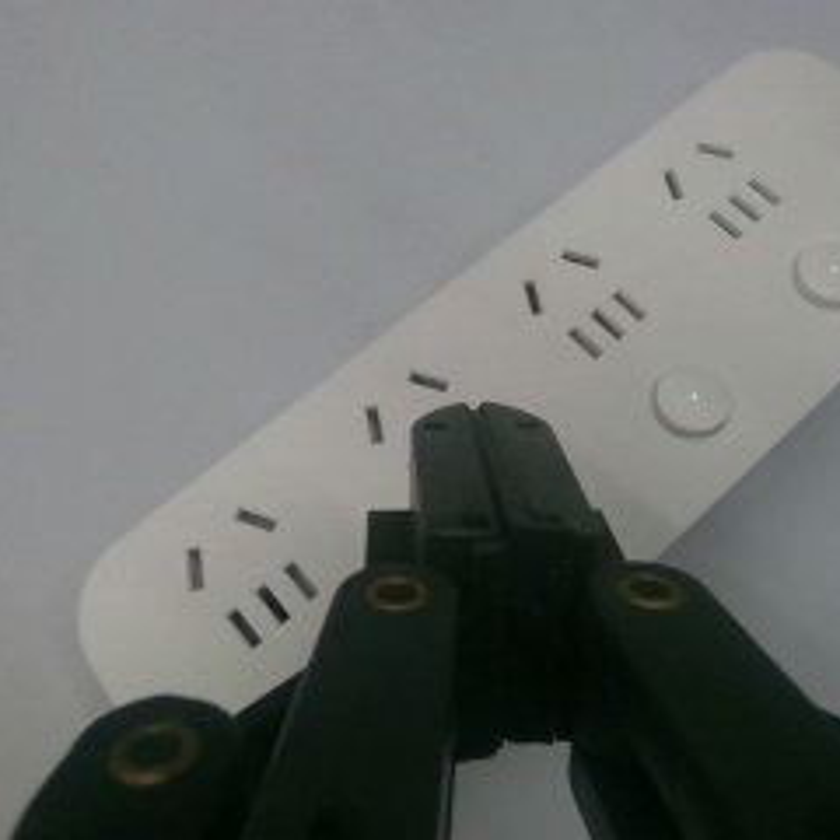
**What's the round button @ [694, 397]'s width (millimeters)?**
~14 millimeters

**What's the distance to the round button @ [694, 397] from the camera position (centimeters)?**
~14 centimeters

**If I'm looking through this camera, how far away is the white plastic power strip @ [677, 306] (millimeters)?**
~152 millimeters

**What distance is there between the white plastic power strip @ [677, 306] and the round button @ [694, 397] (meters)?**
~0.02 meters

